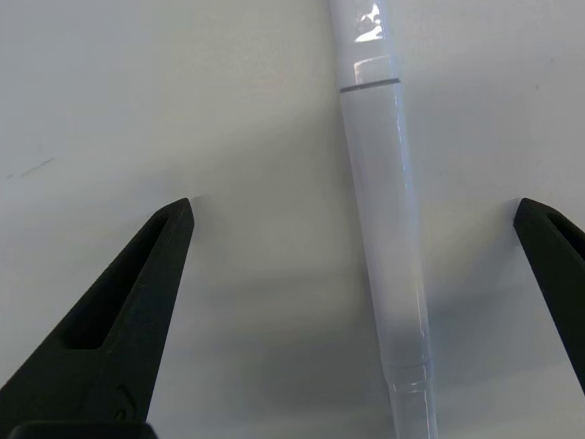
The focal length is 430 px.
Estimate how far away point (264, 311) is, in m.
0.141
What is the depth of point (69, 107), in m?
0.127
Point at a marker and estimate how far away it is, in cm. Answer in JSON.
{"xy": [366, 71], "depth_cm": 11.5}
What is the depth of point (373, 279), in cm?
13.1
